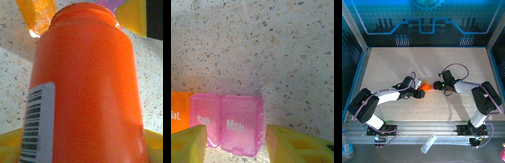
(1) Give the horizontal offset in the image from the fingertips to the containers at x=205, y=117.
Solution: Left by 2.3 centimeters.
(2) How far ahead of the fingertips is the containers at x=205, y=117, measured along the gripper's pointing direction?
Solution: 1.2 centimeters.
